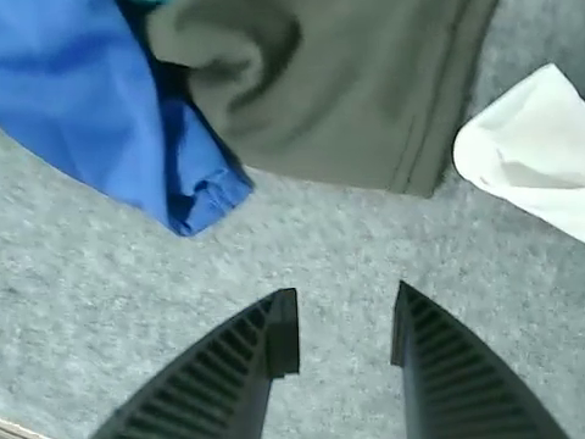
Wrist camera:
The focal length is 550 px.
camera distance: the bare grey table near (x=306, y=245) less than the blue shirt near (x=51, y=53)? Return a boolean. False
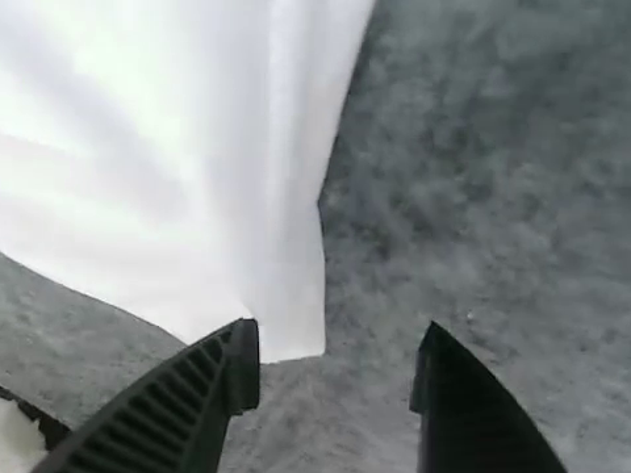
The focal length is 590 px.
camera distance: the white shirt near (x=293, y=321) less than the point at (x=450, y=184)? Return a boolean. False
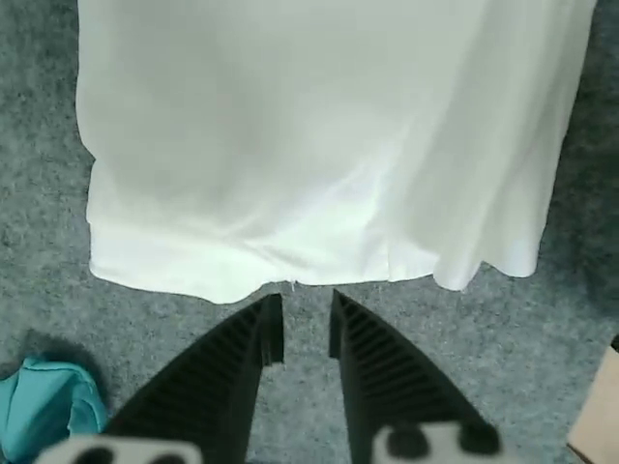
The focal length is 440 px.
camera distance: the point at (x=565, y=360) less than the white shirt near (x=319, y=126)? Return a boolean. False
